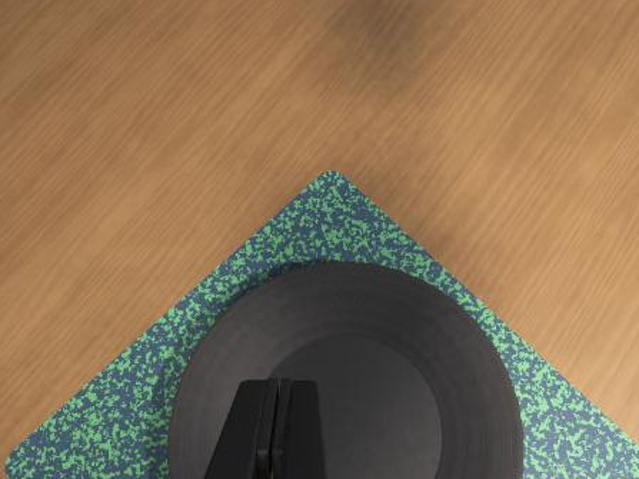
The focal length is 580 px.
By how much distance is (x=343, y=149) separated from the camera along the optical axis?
434mm

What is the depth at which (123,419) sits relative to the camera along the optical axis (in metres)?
0.383

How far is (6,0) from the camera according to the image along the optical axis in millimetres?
507

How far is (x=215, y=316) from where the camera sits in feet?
1.312

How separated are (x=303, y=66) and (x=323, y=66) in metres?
0.016

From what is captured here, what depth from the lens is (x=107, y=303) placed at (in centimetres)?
41.0

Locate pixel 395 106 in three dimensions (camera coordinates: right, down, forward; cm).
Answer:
(5.8, -10.2, 44.2)

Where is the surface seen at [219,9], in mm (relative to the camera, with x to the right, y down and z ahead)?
(-83, -192, 486)

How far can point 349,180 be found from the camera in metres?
0.425

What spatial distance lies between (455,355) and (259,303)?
0.130 meters

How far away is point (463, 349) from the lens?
361mm

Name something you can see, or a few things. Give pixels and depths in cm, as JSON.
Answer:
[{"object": "plate", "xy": [382, 419], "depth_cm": 36.5}]

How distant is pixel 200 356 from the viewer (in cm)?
36.9
